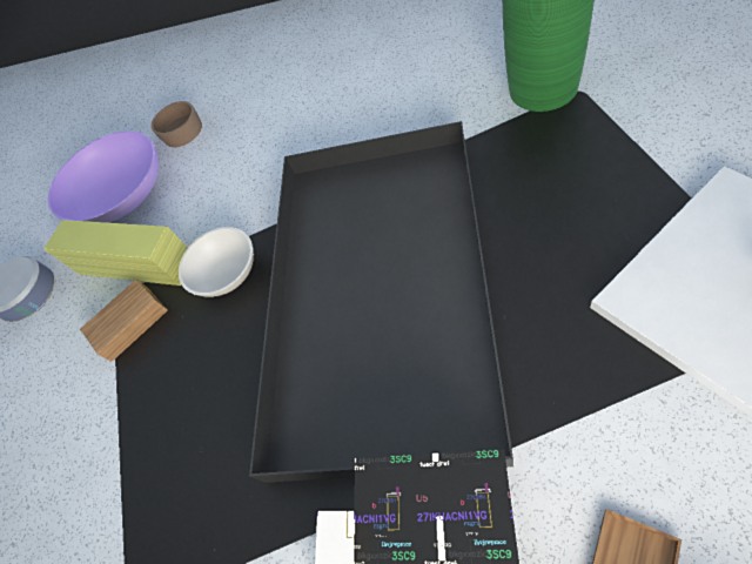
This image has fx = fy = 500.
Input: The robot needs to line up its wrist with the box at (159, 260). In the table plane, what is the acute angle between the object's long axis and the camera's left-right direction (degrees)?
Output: Around 14°.
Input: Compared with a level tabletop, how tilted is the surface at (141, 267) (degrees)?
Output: Around 90°.
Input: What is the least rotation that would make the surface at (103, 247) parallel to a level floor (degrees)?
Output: Around 1°.
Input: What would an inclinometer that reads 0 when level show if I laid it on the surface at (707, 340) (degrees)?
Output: Around 0°.
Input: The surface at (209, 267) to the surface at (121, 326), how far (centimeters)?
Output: Around 11.8 cm.
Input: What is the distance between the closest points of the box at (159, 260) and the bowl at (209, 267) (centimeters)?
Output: Around 1.0 cm.
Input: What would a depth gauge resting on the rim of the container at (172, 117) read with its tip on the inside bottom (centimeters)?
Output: Around 2.4 cm.
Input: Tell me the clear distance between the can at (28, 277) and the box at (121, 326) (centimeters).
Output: Around 11.0 cm.
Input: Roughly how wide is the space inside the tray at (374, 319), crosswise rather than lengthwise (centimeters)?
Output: Around 22.2 cm.
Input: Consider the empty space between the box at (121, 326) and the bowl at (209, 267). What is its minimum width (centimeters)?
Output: Around 3.6 cm.
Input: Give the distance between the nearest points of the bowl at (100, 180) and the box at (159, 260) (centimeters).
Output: Around 1.1 cm.
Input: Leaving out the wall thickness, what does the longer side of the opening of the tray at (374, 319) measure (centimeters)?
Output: Around 38.3 cm.
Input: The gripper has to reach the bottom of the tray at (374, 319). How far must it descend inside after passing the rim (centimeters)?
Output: Around 3.1 cm.
